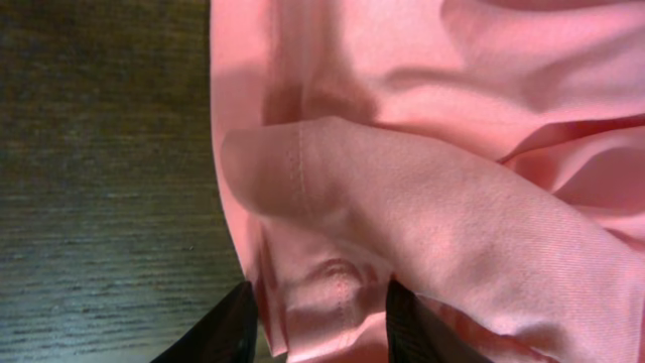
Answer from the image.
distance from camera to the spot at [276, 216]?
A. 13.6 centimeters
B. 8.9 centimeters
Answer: B
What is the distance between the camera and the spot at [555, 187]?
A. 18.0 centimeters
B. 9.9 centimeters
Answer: B
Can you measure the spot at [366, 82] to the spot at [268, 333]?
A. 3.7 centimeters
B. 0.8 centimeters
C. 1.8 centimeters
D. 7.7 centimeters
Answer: D
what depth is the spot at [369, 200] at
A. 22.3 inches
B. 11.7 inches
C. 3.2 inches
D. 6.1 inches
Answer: C
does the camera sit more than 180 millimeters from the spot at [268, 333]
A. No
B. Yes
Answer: A
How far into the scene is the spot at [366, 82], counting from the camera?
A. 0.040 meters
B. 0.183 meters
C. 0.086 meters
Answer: C
